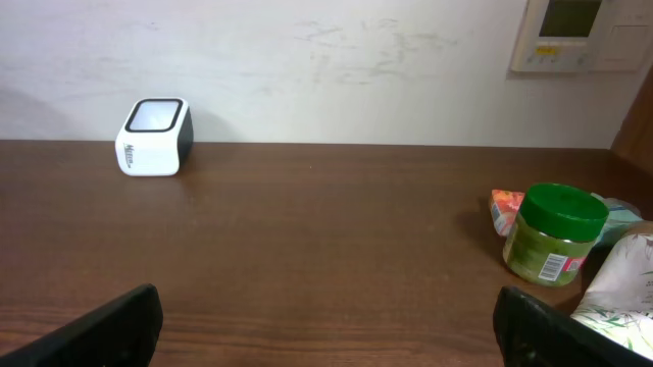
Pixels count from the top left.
Along the gripper's pointing direction, the green-lidded jar lies ahead of the fingertips by 0.177 m.
Measured against the claw, the green-lidded jar lies right.
